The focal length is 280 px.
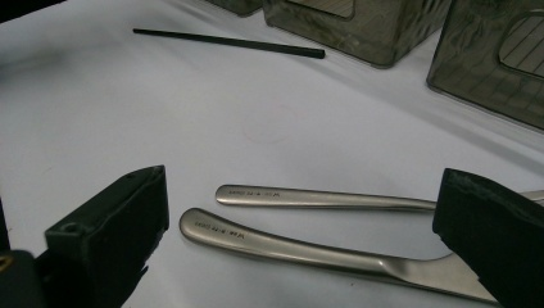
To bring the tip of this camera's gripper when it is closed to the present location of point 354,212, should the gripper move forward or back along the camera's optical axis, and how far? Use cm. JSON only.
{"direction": "forward", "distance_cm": 3.3}

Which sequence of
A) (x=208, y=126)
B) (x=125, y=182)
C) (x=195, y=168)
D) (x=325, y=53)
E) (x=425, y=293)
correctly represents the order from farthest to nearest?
(x=325, y=53) → (x=208, y=126) → (x=195, y=168) → (x=425, y=293) → (x=125, y=182)

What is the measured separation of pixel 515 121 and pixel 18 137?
0.36 metres

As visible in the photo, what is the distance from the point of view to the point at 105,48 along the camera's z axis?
31.7 centimetres

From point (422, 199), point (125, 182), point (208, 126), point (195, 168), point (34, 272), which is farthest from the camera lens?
point (208, 126)

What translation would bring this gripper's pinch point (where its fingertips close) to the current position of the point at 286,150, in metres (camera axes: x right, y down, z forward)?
(0.001, -0.009, 0.067)

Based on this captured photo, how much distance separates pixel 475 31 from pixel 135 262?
0.20 metres

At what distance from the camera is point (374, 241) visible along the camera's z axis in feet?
0.44

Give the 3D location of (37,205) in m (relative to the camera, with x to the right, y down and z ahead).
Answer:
(-0.151, 0.034, 0.179)

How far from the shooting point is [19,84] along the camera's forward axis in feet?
0.95

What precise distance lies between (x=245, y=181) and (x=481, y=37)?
0.16 m

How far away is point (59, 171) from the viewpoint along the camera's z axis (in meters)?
0.20

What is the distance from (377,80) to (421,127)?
0.179 ft

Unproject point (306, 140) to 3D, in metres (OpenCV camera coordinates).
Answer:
(0.022, -0.009, 0.182)

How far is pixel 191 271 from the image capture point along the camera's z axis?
0.14 metres

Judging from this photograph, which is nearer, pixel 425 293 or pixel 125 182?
pixel 125 182

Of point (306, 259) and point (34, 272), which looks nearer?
point (34, 272)

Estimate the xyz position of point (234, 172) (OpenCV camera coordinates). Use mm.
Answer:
(-23, 12, 174)

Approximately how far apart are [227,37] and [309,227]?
0.741 feet

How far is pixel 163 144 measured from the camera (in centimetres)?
19.9

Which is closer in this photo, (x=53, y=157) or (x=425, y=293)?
(x=425, y=293)

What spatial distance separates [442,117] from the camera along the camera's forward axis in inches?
7.04

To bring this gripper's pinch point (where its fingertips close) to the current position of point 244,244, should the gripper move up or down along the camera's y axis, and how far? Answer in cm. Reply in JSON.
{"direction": "down", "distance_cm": 3.8}

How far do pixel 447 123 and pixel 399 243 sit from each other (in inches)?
3.55

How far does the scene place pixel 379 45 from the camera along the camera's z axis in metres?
0.21

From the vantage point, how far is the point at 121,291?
0.202 feet

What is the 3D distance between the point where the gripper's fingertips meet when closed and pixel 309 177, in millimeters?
53
